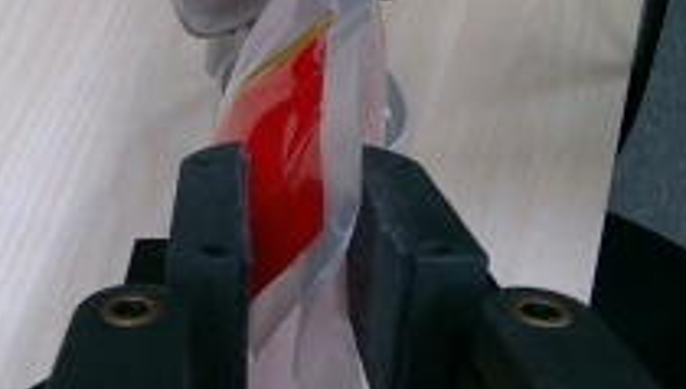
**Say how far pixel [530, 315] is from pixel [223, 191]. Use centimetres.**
4.2

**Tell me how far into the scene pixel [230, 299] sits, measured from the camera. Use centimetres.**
8.1

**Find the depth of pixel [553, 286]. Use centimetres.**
40.1

